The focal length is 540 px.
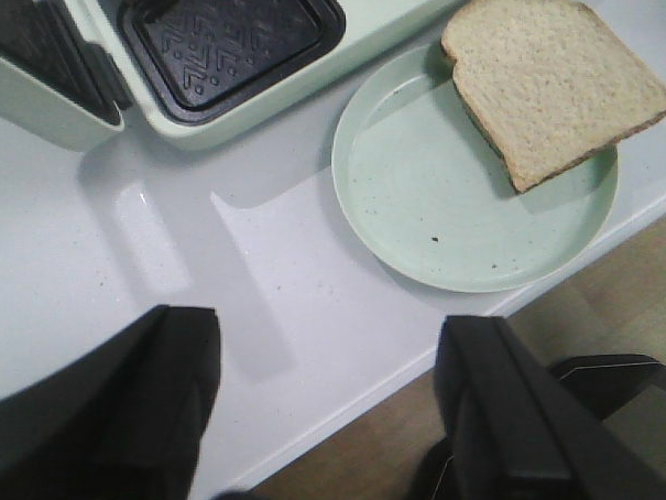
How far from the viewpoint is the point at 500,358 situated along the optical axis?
98 millimetres

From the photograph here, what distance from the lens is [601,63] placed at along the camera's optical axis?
1.157 feet

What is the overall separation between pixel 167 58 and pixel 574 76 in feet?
0.894

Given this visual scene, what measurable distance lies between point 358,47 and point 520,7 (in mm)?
119

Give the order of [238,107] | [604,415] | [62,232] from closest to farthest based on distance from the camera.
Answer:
1. [238,107]
2. [62,232]
3. [604,415]

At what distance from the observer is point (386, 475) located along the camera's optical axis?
41.71 inches

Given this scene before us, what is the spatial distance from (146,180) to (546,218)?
28.5 cm

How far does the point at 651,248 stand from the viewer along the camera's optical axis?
1.130m

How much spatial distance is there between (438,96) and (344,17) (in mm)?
90

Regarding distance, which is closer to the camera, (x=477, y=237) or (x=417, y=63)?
(x=477, y=237)

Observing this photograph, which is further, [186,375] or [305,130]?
[305,130]

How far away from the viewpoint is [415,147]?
38.2cm

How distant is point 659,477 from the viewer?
70mm

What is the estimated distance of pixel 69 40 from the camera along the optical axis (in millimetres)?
324

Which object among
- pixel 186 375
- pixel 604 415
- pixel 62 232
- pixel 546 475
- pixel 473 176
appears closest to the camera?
pixel 546 475

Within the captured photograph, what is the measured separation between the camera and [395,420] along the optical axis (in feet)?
3.558

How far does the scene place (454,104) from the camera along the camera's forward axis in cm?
38.9

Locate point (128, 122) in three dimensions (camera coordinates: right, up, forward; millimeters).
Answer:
(-159, 99, 417)

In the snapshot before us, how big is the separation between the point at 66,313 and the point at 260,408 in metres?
0.153

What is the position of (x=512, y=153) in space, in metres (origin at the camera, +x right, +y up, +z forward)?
(0.117, 0.063, 0.351)

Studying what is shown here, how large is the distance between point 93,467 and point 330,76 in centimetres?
33.0

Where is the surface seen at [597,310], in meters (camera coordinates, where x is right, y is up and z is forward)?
(0.535, -0.121, 1.109)

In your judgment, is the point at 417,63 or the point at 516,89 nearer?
the point at 516,89
